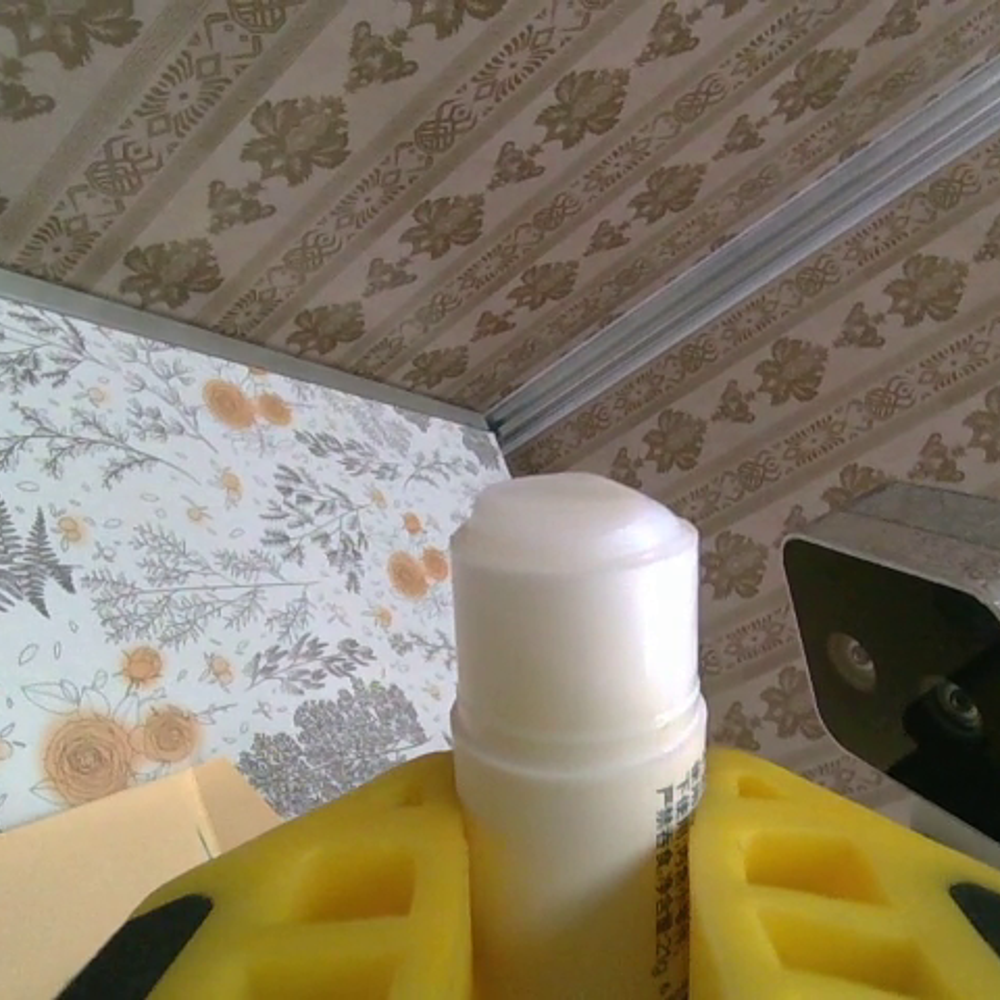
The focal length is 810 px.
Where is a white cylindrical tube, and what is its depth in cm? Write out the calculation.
Location: (578, 719)
Opposite edges: (455, 736), (703, 736)
Size in pixels = 703 - 455 = 248 px
Actual size ~ 2.3 cm
Depth = focal length * actual size / size in pixels = 810 * 2.3 / 248 = 7.5 cm
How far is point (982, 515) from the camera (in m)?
0.110
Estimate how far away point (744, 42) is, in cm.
56.2
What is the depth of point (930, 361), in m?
0.716
